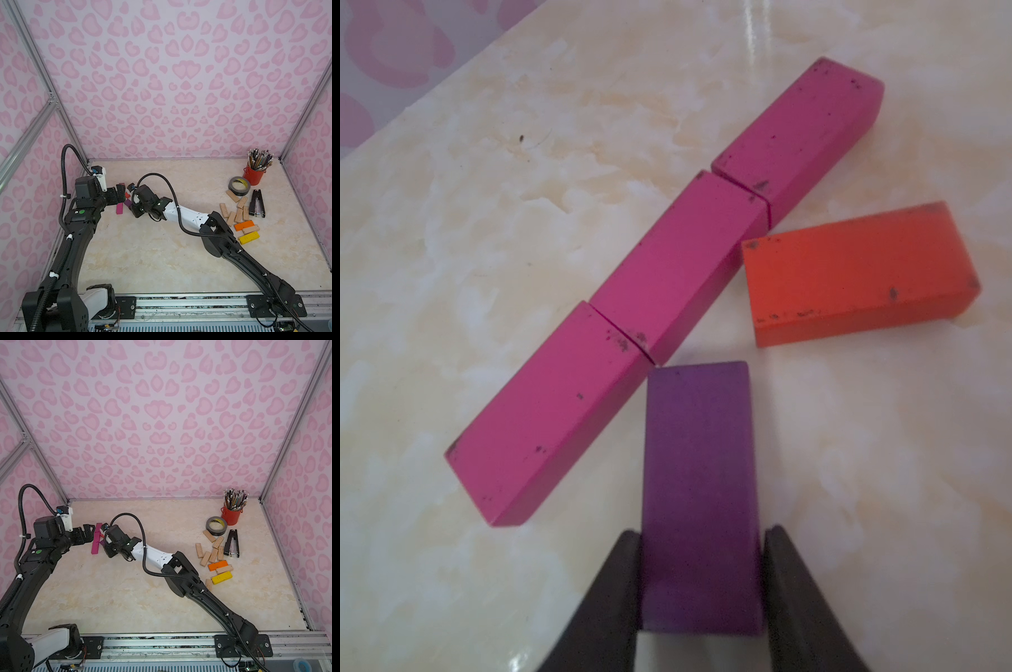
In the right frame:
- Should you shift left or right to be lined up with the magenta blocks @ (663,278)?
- left
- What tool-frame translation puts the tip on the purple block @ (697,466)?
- left 0.1 centimetres, up 1.9 centimetres, forward 0.8 centimetres
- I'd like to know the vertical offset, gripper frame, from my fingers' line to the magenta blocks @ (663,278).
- up 4.9 centimetres
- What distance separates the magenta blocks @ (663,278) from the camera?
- 12.0 centimetres
